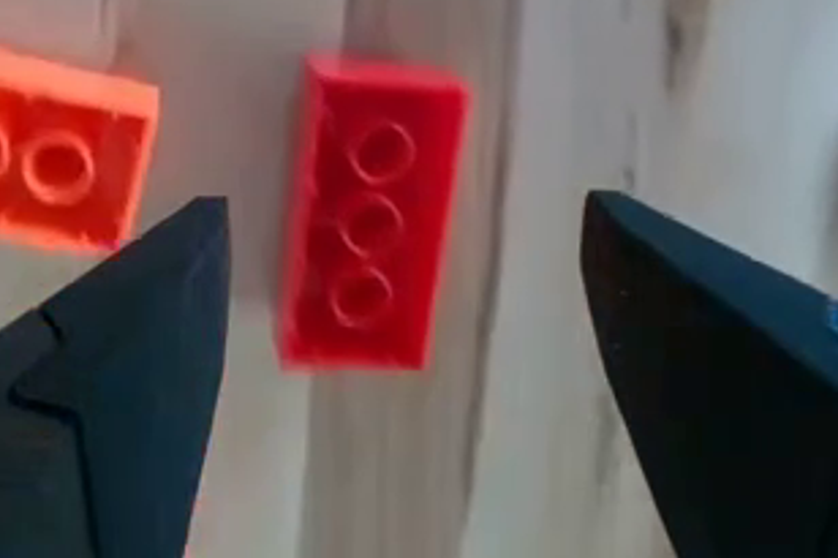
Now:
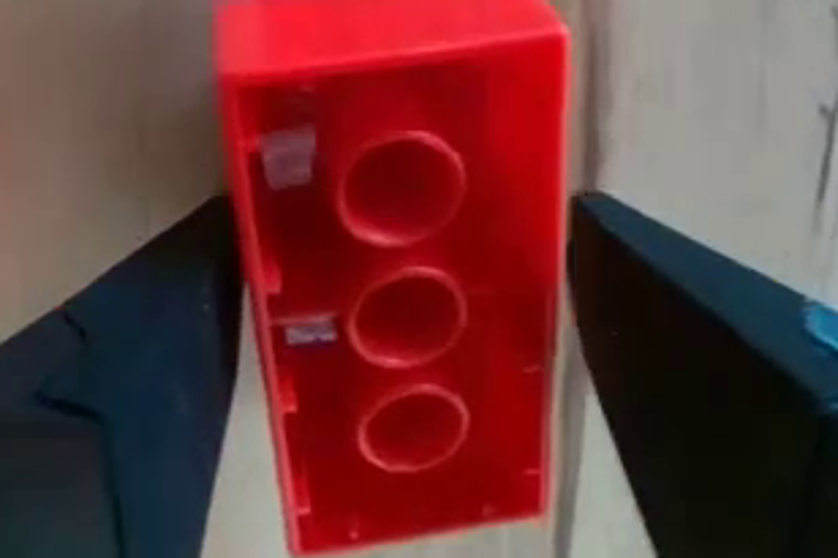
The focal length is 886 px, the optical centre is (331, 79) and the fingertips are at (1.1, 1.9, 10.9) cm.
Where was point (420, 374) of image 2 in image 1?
[371, 262]
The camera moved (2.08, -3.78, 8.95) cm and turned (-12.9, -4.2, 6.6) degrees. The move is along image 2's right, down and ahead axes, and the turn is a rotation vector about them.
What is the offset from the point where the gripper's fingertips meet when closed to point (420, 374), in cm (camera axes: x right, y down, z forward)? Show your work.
In image 1: (371, 262)
Lens distortion: small
With the camera's turn undone = (371, 262) rotated by (12.9, 4.2, -6.6) degrees = (444, 51)
Shift in y = 51 - 374 = -323 px
Pixels from centre = 51 - 79 = -28 px
Depth = (focal length · move down - pixels from centre · move ahead) / shift = (886 · (-3.78) - (-28) · 8.95) / (-323) = (-3349.08 - (-250.6)) / (-323) = -3098.48 / (-323) = 9.6 cm
Right of the camera = (x - centre x) · depth / focal length = (420 - 331) · 9.6 / 886 = 1.0 cm
Down from the camera = (y - centre y) · depth / focal length = (374 - 79) · 9.6 / 886 = 3.2 cm
Offset = (right, down, depth) - fingertips = (1.0, 3.2, 9.6) - (1.1, 1.9, 10.9) = (-0.1, 1.3, -1.3) cm
Is that point where the fingertips would close? yes
